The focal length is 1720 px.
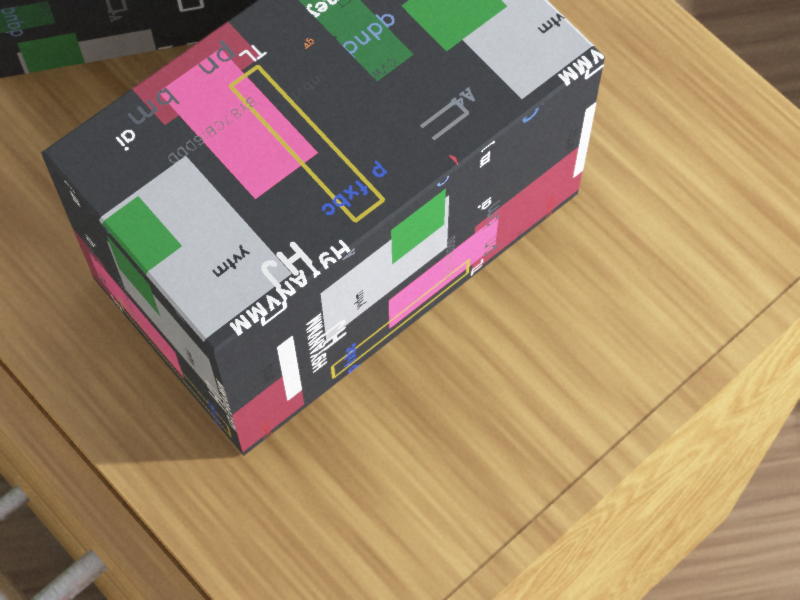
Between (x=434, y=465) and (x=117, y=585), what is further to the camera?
(x=117, y=585)

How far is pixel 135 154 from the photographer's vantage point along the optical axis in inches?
15.77

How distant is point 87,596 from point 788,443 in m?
0.314

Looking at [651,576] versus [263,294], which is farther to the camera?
[651,576]

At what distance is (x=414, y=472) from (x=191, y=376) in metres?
0.063

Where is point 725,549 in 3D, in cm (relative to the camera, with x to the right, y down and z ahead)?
(14.1, 10.8, 74.3)

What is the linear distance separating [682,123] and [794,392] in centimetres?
13.8

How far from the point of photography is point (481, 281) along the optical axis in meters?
0.469

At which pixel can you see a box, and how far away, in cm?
(322,184), 39.7 cm

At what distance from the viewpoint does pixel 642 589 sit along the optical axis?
2.326 feet

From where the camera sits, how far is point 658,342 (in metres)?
0.461

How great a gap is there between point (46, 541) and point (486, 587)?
359 millimetres

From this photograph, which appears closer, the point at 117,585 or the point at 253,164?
the point at 253,164

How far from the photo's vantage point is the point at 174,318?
396 mm

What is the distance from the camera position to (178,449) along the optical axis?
0.450 meters

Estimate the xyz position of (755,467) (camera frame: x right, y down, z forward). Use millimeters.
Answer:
(140, 66, 678)

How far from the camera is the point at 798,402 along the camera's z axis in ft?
2.525

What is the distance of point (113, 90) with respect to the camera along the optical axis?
19.42 inches
